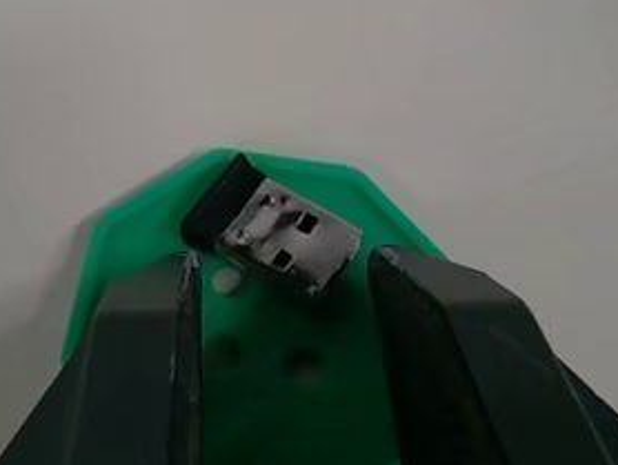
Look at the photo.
Query: Depth check: which is nearer the camera, the spot at (572, 408) or the flat green disc at (258, 403)? Answer in a sentence.
Result: Of the spot at (572, 408) and the flat green disc at (258, 403), the one in front from the camera's view is the spot at (572, 408).
Query: How much distance separates the camera from the small black-and-silver receiver at (276, 232)? Measure in cm. Answer in a sentence.
Result: By my estimate, the small black-and-silver receiver at (276, 232) is 10.7 cm from the camera.
Query: Is the spot at (76, 248) out past 5 cm from the camera? True or false?
Result: True
Query: How much farther off is the spot at (267, 272) than the spot at (552, 365)? Measure in cm. Answer in a sentence.
Result: The additional distance from the camera to the spot at (267, 272), beyond the spot at (552, 365), is 3.2 cm.
Query: How far is the spot at (412, 188) from where the picture was taken? Measure in cm. Answer in a sentence.
Result: The distance from the camera to the spot at (412, 188) is 12.9 cm.
Query: Which is the more distant of the spot at (298, 261) and the spot at (416, 179)? Answer in a sentence.
Result: Seen from the camera, of the spot at (298, 261) and the spot at (416, 179) the further one is the spot at (416, 179).
Query: Please determine how far apart the flat green disc at (258, 403) and the small black-and-silver receiver at (276, 232) are. Measure in cm. Answer in a sentence.
Result: The small black-and-silver receiver at (276, 232) lies at a distance from the flat green disc at (258, 403) of about 2.0 cm.
